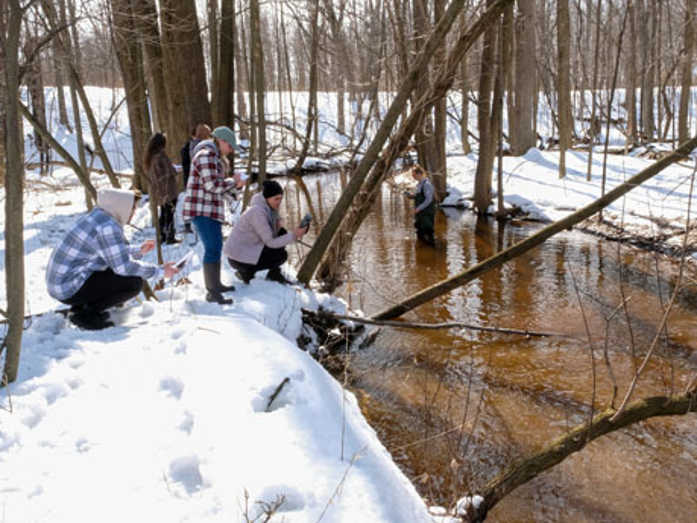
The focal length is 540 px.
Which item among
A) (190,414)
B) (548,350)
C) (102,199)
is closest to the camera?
(190,414)

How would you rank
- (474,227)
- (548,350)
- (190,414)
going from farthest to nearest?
(474,227) → (548,350) → (190,414)

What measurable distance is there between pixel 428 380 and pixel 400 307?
0.98 metres

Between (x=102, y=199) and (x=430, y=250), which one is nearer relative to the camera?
(x=102, y=199)

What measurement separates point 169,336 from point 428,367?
258cm

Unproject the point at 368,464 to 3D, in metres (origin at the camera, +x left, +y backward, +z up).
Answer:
(-0.10, -2.58, -0.97)

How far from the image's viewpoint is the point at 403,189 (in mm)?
17477

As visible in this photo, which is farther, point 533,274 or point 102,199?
point 533,274

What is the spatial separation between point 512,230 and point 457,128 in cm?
2440

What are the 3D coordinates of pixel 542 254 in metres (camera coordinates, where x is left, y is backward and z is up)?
(-3.45, -9.48, 0.12)

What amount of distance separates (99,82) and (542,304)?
37.8m

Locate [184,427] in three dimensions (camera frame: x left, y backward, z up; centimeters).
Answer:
(84, -281, -85)

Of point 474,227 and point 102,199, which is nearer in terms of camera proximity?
point 102,199

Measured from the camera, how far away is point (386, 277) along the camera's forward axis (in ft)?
27.2

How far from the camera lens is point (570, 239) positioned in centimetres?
1047

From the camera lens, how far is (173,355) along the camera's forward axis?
11.6ft

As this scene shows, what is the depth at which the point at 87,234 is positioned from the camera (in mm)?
4051

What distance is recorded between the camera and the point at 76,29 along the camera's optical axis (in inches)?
416

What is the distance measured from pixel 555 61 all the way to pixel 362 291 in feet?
81.5

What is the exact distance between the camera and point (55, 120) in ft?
93.9

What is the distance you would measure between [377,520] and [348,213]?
13.9 feet

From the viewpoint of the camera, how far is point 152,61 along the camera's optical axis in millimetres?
10356

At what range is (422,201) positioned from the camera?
9746 mm
